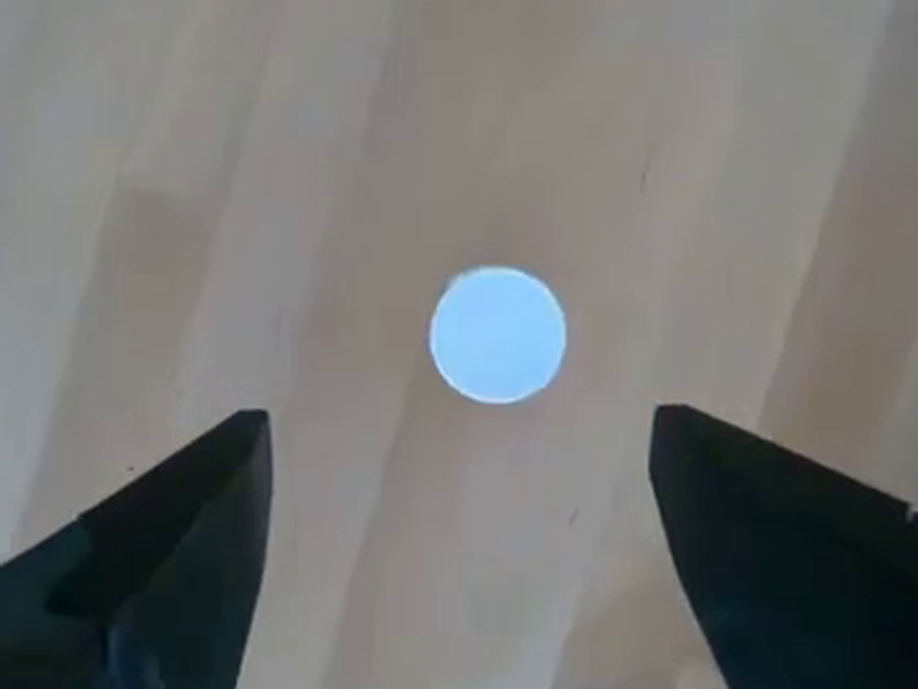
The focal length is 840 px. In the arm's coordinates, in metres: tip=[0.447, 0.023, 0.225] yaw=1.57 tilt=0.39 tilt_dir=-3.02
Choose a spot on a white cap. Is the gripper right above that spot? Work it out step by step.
White cap: at (497, 335)
Going straight down, the gripper lands at: (430, 372)
Offset right in the picture ≈ 0.022 m
Offset up in the picture ≈ 0.016 m
Picture right, in the arm's axes = (cos(yaw), sin(yaw)) = (cos(1.57), sin(1.57)) = (0.001, 1.000)
Picture up, in the arm's axes = (-sin(yaw), cos(yaw)) = (-1.000, 0.001)
Move = offset right * picture right + offset up * picture up = 0.022 * (0.001, 1.000) + 0.016 * (-1.000, 0.001) = (-0.016, 0.022) m
New position = tip + move = (0.447, 0.023) + (-0.016, 0.022) = (0.431, 0.045) m
Distance to move = sqrt((-0.016)^2 + 0.022^2) = 0.027 m
Lined up (within 0.02 m)? 0.027 >= 0.02, so no
